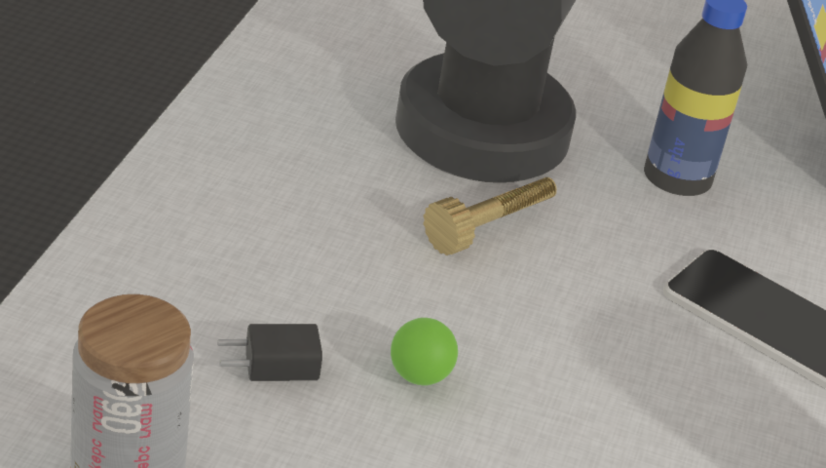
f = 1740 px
Tell me by how much the bottle seen at [698, 101] is farther from the camera than the charger seen at [279, 352]. Report lengths in mm. -> 185
How far into the scene is the surface at [274, 290], counting from the camera? Report lengths in mm. -> 1161
How much distance separates the camera from the surface at [754, 56]? Report lengths in mm. -> 1492
Depth-wise, how much farther is the surface at [617, 247] than the ball seen at [424, 351]? Report lengths in mm. -> 172
What is the distance between the camera and the surface at [704, 315]? Report lengths in mm. -> 1194
I need the actual distance from the ball seen at [424, 351] to the surface at [274, 290], not the on-screen one. Report lengths in mm. -> 134
